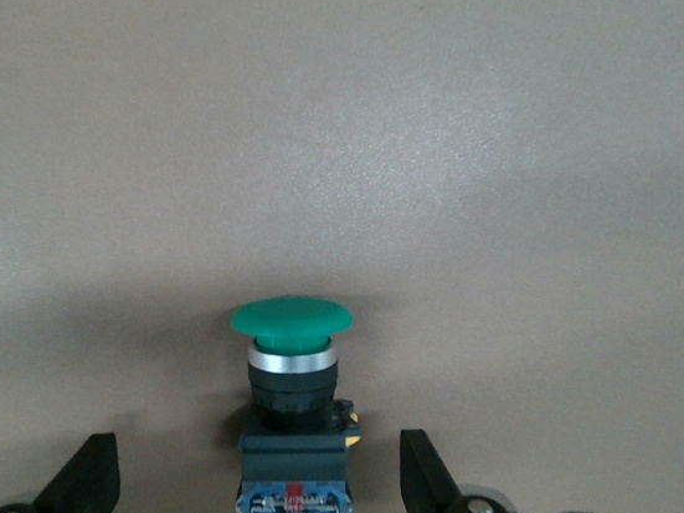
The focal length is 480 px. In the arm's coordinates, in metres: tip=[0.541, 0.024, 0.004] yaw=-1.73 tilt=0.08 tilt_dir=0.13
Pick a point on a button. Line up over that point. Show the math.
Button: pixel (291, 425)
Going straight down, the gripper lands at: (259, 440)
Error right in the image ≈ 0.012 m
Error up in the image ≈ 0.009 m
Image right, in the arm's axes = (cos(yaw), sin(yaw)) = (cos(-1.73), sin(-1.73)) = (-0.159, -0.987)
Image up, in the arm's axes = (-sin(yaw), cos(yaw)) = (0.987, -0.159)
Move = error right * image right + error up * image up = 0.012 * (-0.159, -0.987) + 0.009 * (0.987, -0.159) = (0.007, -0.013) m
New position = tip + move = (0.541, 0.024) + (0.007, -0.013) = (0.548, 0.011) m
Distance to move = sqrt(0.007^2 + (-0.013)^2) = 0.015 m
Lined up to begin with (within 0.02 m)? 0.015 < 0.02, so yes
